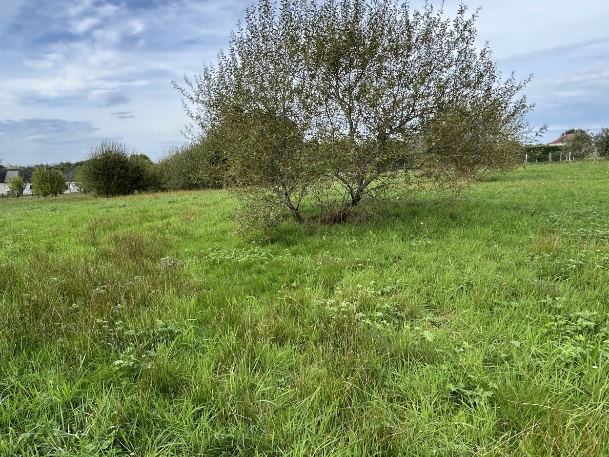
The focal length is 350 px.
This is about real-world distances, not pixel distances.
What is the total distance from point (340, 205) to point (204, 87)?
4463mm

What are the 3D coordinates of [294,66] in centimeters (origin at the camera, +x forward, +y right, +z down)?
(769, -24, -354)

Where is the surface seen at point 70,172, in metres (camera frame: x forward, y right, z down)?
(66.79, -45.40, -10.88)

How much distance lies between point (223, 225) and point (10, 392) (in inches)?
274

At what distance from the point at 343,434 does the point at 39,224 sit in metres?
12.1

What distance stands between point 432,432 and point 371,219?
6.85 m

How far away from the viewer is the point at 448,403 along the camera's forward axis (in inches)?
92.9

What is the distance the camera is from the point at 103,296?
13.4 feet

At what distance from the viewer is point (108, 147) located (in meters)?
30.8

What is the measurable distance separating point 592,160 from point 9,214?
45.1 m

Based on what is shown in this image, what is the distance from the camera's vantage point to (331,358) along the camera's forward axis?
2839mm

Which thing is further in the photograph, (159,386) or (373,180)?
(373,180)

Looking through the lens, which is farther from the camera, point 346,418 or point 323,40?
point 323,40

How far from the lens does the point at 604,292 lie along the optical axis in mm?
4003

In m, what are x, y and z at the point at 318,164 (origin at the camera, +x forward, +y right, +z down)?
(7.67, 0.28, -1.40)

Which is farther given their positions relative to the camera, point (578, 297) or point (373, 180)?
point (373, 180)

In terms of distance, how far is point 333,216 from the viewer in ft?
29.0

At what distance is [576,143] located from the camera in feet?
157

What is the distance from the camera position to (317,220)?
880 centimetres

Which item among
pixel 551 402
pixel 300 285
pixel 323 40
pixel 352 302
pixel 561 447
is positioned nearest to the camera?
pixel 561 447

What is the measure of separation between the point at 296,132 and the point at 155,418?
21.1 ft

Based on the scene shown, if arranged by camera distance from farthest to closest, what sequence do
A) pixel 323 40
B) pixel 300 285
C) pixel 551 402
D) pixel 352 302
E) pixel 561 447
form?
pixel 323 40 > pixel 300 285 > pixel 352 302 > pixel 551 402 > pixel 561 447

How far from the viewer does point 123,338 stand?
3.24m
